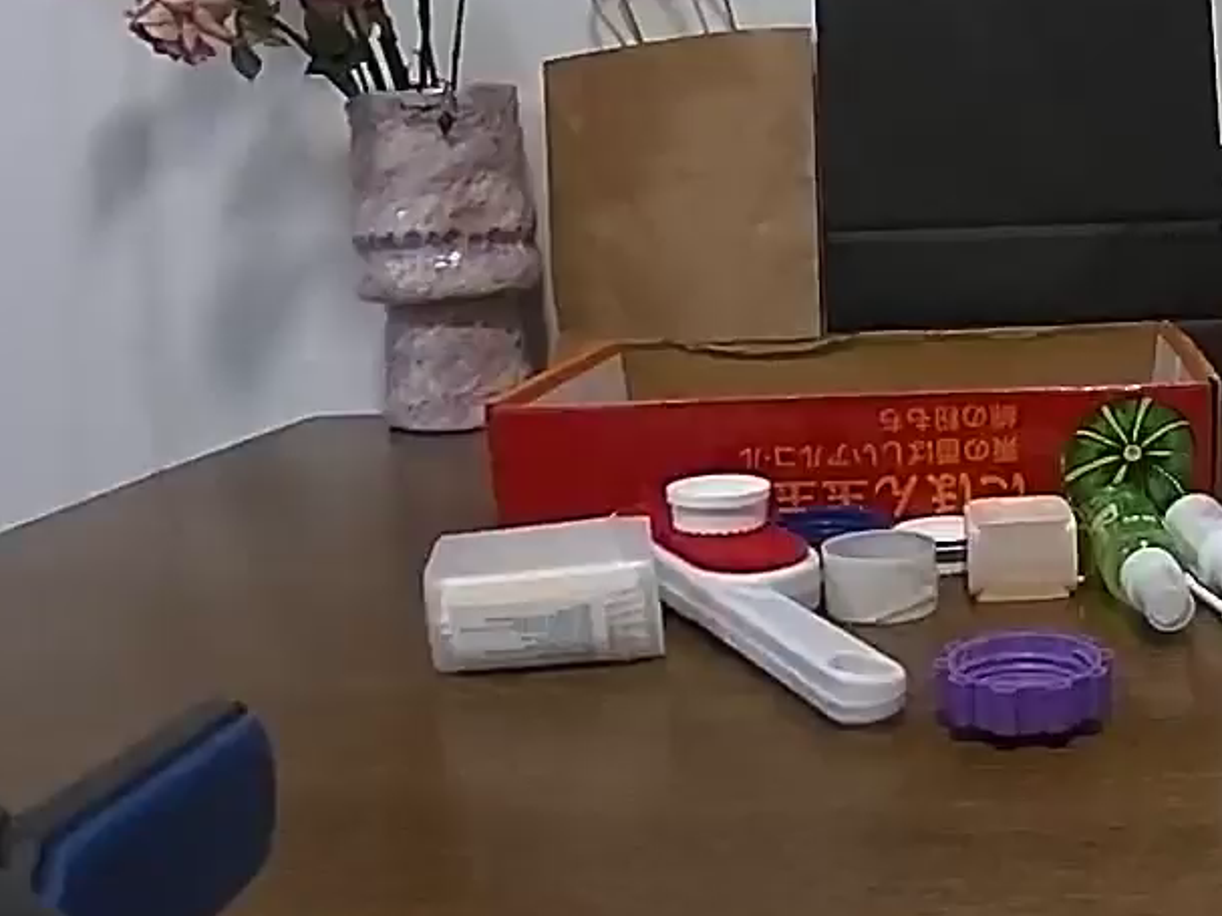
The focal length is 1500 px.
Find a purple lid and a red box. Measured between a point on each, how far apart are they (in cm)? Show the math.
Purple lid: pixel (1015, 687), depth: about 42.7 cm
Red box: pixel (902, 423), depth: about 63.8 cm
Gap in the image plane: about 7.0 cm
Depth gap = 63.8 - 42.7 = 21.1 cm
Total distance = sqrt(gap in the image plane^2 + depth gap^2) = sqrt(7.0^2 + 21.1^2) = 22.2 cm
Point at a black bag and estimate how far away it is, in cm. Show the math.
Pixel: (1015, 69)
Edge pixels: (815, 70), (1214, 62)
Apparent size = sqrt((1214 - 815)^2 + (70 - 62)^2) = 399 px
True size: about 24.9 cm
Distance = focal length * true size / apparent size = 1500 * 24.9 / 399 = 93.6 cm
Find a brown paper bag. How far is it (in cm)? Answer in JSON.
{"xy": [689, 133], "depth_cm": 100.8}
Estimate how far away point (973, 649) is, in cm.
45.9
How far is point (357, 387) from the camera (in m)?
1.164
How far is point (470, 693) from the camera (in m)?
0.500
